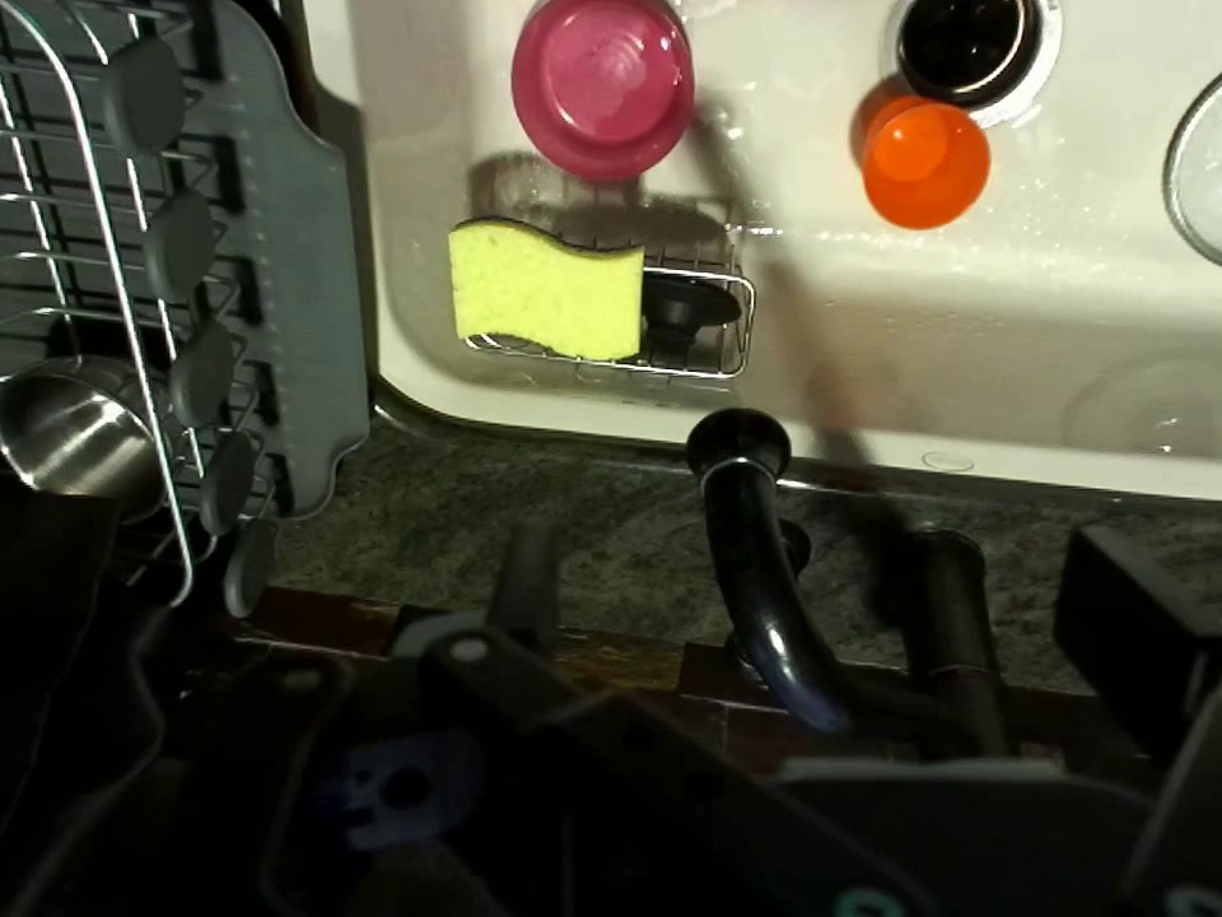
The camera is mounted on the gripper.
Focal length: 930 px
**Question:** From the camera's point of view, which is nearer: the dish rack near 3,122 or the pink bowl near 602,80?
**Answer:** dish rack

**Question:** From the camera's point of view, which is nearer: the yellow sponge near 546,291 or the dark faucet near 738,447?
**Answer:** dark faucet

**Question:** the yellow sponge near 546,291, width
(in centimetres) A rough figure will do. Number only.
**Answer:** 7

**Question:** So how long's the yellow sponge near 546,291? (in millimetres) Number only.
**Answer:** 114

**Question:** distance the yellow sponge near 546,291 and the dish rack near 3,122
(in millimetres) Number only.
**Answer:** 279

